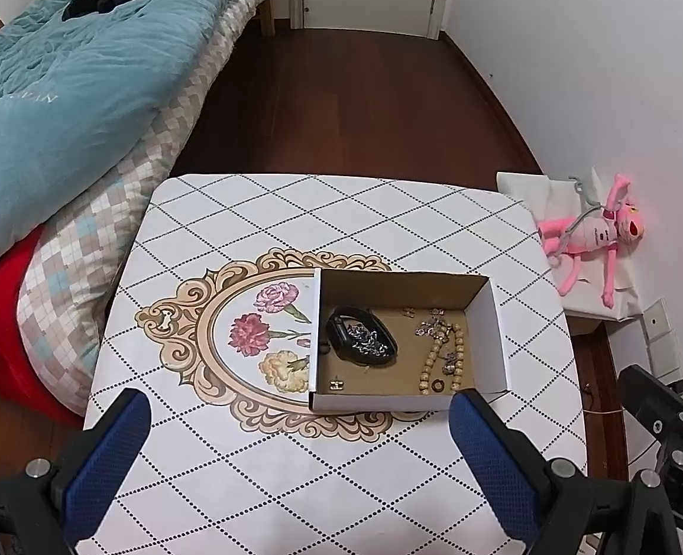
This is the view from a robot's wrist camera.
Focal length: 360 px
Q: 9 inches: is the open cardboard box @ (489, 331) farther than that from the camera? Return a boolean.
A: True
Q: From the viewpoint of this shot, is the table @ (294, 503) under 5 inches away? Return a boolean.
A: False
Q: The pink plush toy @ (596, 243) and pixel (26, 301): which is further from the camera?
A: It would be the pink plush toy @ (596, 243).
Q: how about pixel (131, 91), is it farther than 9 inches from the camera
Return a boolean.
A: True
